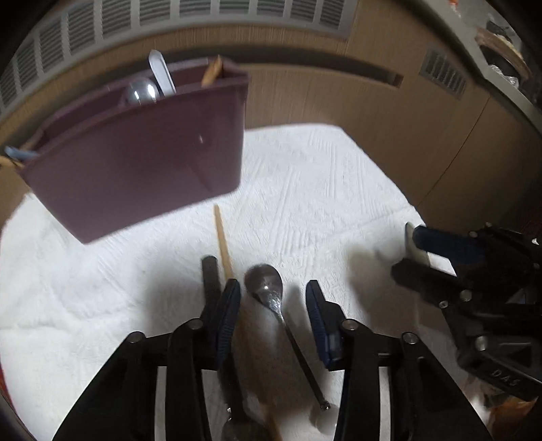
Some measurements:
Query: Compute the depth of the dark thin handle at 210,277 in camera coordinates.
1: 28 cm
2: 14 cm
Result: 2
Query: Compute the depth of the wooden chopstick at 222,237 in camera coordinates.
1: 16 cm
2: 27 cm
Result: 1
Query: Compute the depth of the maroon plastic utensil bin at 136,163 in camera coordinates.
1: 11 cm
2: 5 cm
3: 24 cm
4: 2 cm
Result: 1
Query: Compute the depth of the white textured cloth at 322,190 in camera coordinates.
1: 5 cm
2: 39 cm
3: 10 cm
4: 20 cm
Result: 4
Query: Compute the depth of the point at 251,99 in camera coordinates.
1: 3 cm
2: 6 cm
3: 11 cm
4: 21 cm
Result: 4
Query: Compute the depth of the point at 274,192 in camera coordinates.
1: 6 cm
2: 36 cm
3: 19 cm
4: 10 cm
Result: 3
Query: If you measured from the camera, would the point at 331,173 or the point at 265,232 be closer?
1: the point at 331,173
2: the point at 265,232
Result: 2
